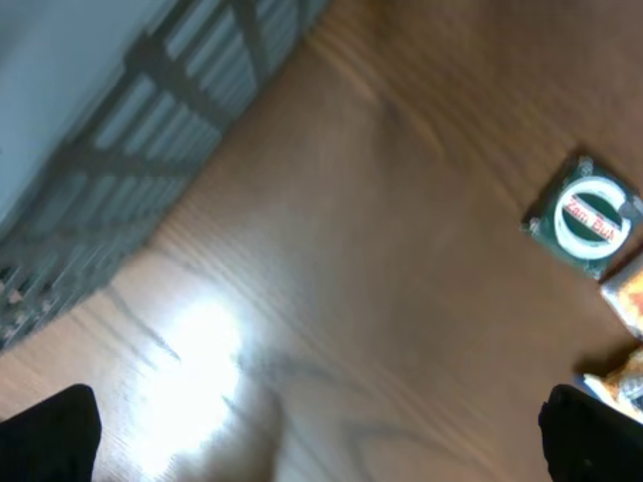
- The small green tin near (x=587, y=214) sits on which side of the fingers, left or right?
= right
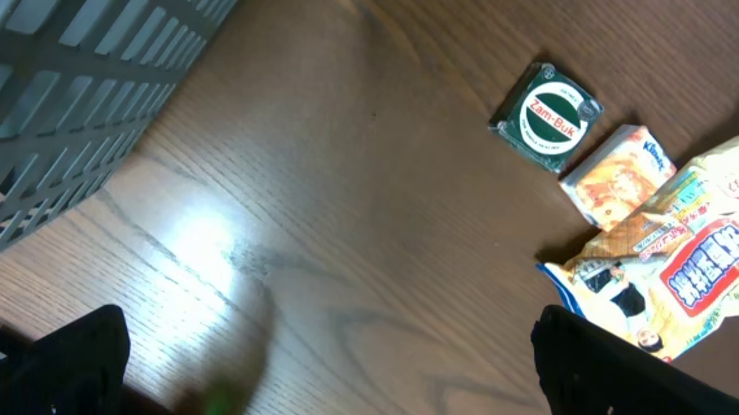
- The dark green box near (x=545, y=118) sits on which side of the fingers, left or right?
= right
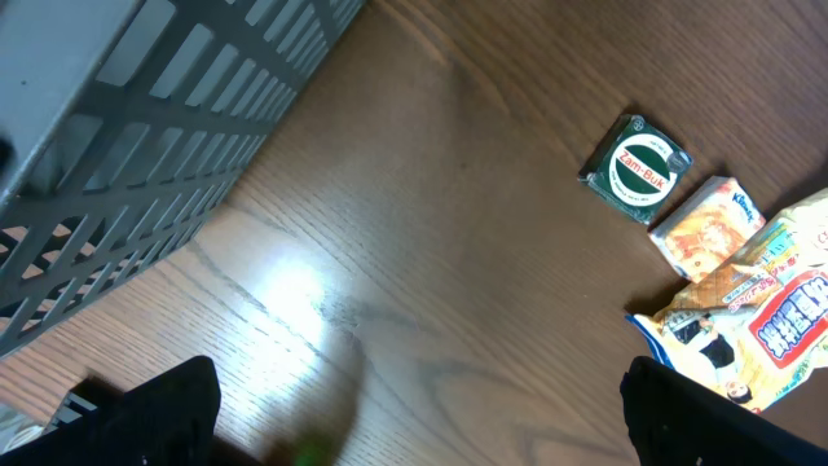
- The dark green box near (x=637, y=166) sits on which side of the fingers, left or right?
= right
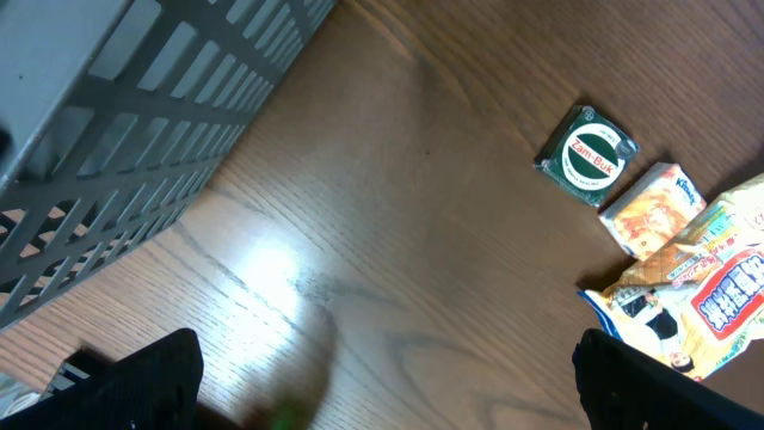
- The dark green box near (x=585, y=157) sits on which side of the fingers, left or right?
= right
